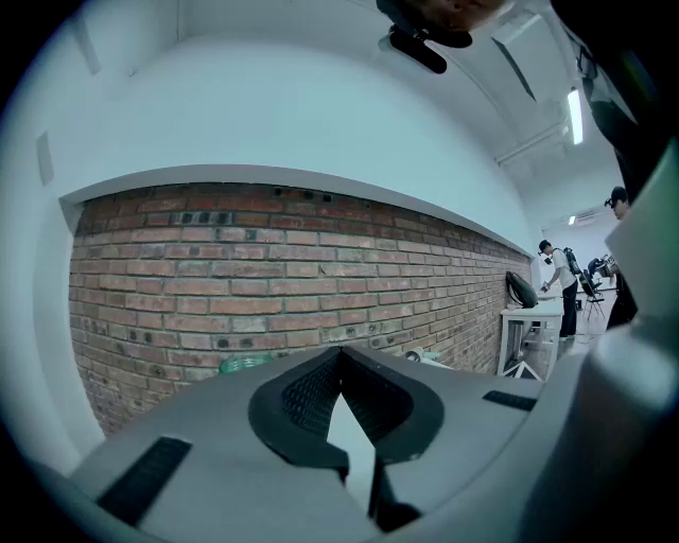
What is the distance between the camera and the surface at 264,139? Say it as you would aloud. forty-one centimetres
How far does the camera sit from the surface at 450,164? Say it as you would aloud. seventy-nine centimetres
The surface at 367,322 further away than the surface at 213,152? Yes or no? yes
